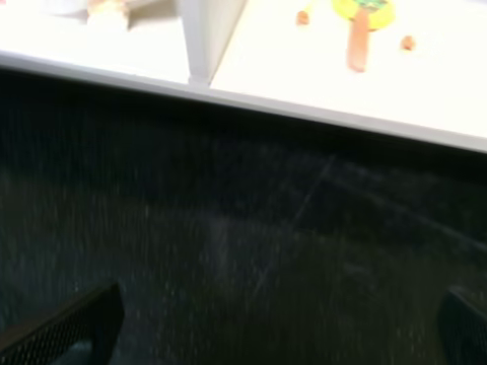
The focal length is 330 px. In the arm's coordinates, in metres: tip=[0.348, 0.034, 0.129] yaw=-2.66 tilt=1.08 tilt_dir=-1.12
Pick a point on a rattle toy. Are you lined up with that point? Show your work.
Rattle toy: at (360, 20)
Going straight down, the gripper lands at: (265, 345)
Gap right in the image ≈ 0.051 m
Gap up in the image ≈ 0.191 m
Image right, in the arm's axes = (cos(yaw), sin(yaw)) = (cos(-2.66), sin(-2.66)) = (-0.886, -0.463)
Image up, in the arm's axes = (-sin(yaw), cos(yaw)) = (0.463, -0.886)
Move = gap right × image right + gap up × image up = 0.051 × (-0.886, -0.463) + 0.191 × (0.463, -0.886) = (0.043, -0.193) m
Target = tip + move = (0.348, 0.034) + (0.043, -0.193) = (0.391, -0.159) m
Distance to move = √(0.043² + (-0.193)²) = 0.198 m
Lined up (within 0.02 m)? 0.198 ≥ 0.02, so no
